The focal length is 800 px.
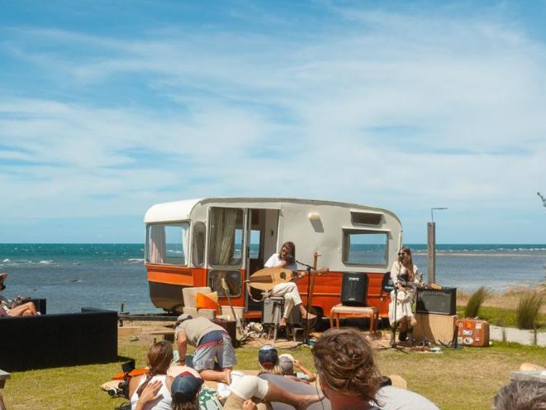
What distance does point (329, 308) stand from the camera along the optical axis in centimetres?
1297

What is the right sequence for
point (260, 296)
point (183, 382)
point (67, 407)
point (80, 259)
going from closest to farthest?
1. point (183, 382)
2. point (67, 407)
3. point (260, 296)
4. point (80, 259)

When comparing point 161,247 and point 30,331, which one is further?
point 161,247

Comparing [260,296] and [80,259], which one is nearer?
[260,296]

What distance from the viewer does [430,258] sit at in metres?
15.4

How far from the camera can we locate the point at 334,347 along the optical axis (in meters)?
2.67

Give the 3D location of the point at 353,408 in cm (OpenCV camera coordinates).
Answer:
(27, 69, 267)

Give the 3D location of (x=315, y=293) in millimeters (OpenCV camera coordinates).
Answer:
(695, 1440, 12828)

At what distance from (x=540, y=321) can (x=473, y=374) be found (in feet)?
16.8

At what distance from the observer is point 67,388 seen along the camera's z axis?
8.10 meters

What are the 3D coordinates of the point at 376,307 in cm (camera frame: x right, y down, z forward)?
(173, 173, 1330)

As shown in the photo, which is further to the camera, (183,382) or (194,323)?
(194,323)

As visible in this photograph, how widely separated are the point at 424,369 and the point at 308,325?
9.26ft

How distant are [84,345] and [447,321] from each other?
506cm

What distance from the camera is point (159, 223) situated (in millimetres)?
14481

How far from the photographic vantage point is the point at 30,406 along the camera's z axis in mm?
7298

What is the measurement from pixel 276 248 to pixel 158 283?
8.39 ft

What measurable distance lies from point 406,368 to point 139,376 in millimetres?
3891

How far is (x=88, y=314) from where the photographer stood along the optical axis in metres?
9.67

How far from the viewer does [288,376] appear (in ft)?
20.7

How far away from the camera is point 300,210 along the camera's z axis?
13.3m

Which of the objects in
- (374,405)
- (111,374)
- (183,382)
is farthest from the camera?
(111,374)

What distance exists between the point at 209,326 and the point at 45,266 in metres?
55.4
